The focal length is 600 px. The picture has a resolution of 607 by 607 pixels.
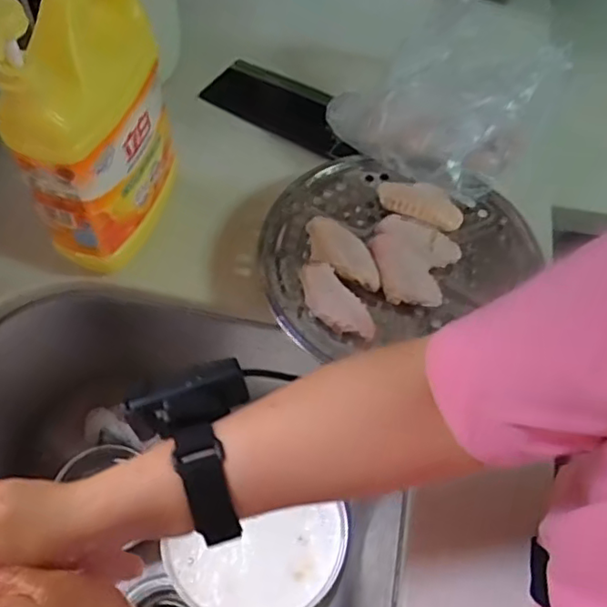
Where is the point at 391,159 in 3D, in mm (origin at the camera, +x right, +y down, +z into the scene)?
(86, -140, 609)

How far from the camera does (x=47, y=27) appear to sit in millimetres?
399

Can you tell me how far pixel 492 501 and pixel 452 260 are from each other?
21.0 cm

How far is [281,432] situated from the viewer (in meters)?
0.327

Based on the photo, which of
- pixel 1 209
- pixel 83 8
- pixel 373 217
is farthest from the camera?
pixel 1 209

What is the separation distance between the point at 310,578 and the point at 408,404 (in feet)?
1.339

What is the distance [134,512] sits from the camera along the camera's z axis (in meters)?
0.314

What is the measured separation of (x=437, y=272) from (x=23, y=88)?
0.350m

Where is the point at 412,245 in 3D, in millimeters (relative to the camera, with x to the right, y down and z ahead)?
(96, -50, 541)

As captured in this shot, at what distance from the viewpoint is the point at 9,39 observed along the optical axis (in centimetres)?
37.1

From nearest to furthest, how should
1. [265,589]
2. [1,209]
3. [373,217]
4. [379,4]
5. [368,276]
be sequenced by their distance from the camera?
[368,276]
[373,217]
[265,589]
[1,209]
[379,4]

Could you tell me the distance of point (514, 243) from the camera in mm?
574

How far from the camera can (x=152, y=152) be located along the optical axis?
1.750 ft

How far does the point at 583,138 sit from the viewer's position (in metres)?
0.791

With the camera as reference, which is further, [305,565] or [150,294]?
[305,565]

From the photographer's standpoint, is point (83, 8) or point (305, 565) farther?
point (305, 565)

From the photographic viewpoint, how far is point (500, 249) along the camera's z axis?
0.565 m

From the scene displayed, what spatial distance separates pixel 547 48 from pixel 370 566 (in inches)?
21.63

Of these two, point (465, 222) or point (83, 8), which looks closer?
point (83, 8)

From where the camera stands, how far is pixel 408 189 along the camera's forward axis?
579 mm

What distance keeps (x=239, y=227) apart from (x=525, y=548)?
388 mm

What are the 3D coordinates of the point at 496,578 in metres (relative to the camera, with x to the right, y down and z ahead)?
(0.146, 0.208, 0.444)

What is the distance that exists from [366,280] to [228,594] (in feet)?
1.222
